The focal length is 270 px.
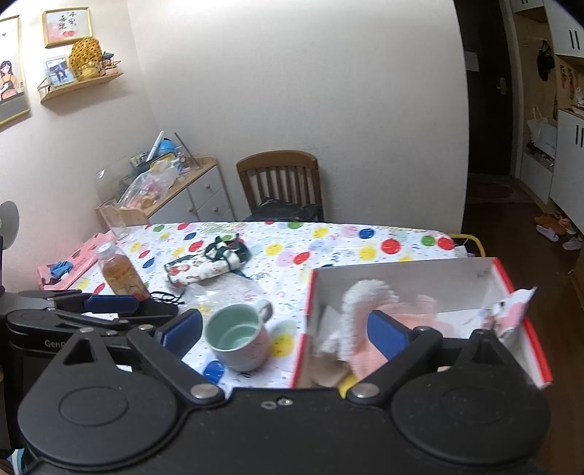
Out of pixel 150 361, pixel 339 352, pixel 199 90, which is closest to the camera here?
pixel 150 361

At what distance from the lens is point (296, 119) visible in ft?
3.894

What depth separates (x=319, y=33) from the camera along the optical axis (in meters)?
0.905

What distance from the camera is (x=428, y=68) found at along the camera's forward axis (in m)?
0.860

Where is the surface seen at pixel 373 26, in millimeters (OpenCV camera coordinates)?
(370, -951, 819)

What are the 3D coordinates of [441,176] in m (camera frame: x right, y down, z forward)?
(0.750, -0.355, 1.134)

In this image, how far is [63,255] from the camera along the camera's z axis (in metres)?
0.877

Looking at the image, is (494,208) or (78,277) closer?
(78,277)

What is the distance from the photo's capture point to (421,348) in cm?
7.3

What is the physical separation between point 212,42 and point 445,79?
1109mm

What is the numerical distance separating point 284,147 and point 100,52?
1075mm

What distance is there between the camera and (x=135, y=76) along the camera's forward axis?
1.147 metres

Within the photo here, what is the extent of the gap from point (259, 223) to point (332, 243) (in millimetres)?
240

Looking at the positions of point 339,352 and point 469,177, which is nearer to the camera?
point 339,352

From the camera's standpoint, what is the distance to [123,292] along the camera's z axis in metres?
0.453

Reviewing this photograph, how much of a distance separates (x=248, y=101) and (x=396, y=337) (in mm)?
1345

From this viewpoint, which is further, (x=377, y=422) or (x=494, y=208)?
(x=494, y=208)

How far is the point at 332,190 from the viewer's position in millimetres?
1358

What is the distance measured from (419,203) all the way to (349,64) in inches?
29.67

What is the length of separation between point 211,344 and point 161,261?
431 millimetres

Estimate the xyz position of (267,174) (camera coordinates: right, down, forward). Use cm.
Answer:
(-10.0, -39.7, 138.9)

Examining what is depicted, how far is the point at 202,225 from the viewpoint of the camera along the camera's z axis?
0.835 meters

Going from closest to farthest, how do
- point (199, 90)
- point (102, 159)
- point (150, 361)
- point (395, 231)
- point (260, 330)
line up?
1. point (150, 361)
2. point (260, 330)
3. point (395, 231)
4. point (102, 159)
5. point (199, 90)
